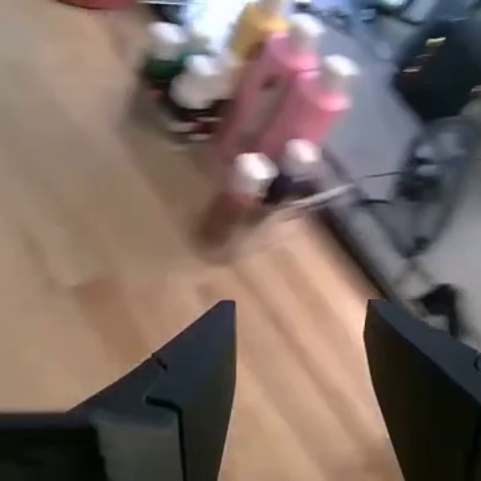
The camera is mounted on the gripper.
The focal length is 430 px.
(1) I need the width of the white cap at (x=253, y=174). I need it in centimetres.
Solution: 3.3 cm
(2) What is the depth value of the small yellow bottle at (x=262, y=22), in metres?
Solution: 0.395 m
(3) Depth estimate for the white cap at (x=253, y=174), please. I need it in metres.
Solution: 0.337 m
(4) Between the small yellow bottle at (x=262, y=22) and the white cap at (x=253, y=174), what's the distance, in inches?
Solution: 6.3 in
